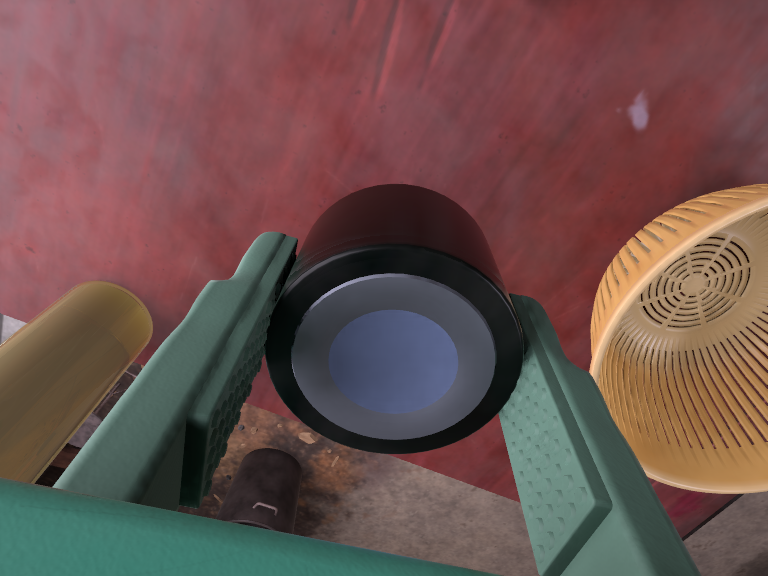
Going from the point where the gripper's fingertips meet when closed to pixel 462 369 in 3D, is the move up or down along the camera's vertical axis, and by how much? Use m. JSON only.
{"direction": "down", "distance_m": 0.020}

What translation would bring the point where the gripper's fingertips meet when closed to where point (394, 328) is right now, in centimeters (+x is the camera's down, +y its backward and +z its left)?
(1.0, 3.8, 0.1)

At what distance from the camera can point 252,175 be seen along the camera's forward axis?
0.336 meters

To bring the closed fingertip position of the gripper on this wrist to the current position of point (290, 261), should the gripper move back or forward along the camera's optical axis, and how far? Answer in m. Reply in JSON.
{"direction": "back", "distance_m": 0.022}

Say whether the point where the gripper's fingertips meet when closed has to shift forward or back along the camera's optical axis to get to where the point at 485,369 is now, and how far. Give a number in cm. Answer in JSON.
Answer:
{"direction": "back", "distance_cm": 3.4}

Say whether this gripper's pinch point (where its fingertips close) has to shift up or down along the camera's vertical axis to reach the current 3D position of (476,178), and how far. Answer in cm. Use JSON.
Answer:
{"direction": "up", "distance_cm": 7.6}

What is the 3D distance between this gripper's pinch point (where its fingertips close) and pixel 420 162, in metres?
0.201

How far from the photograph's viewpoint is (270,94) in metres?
0.310

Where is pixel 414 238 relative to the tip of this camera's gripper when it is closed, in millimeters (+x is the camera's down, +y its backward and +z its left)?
(-10, 44, -3)

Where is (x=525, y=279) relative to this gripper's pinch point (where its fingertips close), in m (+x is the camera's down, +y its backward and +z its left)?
(-0.006, -0.221, -0.106)

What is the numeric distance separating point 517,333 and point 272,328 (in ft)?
0.184

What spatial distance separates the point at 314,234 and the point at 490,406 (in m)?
0.064

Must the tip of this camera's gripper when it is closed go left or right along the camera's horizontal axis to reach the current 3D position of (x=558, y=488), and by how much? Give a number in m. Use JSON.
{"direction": "right", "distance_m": 0.028}

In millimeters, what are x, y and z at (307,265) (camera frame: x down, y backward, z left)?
(-5, -106, 17)

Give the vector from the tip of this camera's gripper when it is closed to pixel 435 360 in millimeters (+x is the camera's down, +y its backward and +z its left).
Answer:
(18, 34, -8)

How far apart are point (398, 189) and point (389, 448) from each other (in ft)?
0.233

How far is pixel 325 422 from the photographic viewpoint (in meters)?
0.123

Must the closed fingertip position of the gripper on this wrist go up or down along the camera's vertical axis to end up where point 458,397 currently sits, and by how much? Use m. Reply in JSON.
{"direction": "down", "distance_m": 0.028}

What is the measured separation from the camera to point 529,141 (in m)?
0.318

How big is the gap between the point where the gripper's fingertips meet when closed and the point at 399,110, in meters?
0.202
